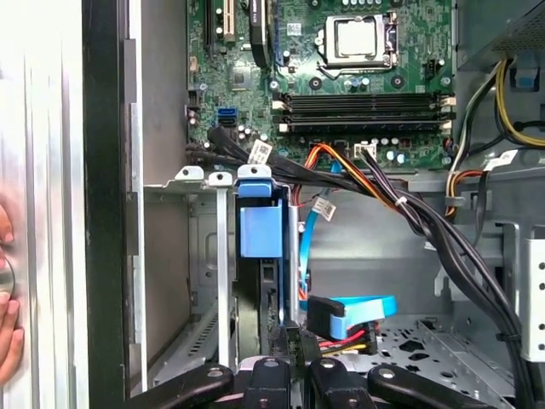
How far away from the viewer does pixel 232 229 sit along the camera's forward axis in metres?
0.18

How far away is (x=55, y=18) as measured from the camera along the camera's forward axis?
341mm

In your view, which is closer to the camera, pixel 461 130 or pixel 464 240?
pixel 464 240

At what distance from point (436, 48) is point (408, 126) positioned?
3.28 inches

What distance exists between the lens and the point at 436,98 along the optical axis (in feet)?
0.96

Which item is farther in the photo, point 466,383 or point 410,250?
point 410,250

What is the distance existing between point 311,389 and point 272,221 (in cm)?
8.5

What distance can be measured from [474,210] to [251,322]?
0.20 metres

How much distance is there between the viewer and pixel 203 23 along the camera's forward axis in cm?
31.5

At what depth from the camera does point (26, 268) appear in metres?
0.35

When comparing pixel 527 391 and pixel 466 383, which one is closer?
pixel 527 391

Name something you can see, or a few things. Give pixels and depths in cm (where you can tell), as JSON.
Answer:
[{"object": "disk", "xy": [260, 233], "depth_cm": 17.5}, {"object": "blue data cable", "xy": [358, 309]}]

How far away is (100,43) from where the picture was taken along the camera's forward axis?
0.16m

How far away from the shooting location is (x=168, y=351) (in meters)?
0.23

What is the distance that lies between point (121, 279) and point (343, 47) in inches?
10.58

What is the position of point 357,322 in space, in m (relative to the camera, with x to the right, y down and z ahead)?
(0.033, 0.044, 0.130)

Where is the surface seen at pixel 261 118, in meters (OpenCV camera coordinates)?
(-0.010, -0.083, 0.313)

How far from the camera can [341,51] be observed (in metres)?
0.30
